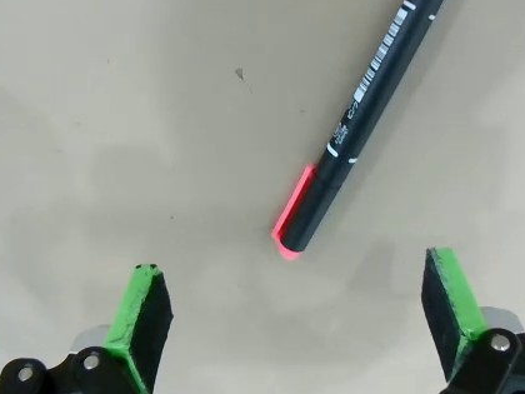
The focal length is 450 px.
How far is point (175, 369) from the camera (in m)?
0.22
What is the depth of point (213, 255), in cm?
17.6
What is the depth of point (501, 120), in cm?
14.5
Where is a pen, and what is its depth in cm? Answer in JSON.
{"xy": [321, 179], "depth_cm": 15.0}
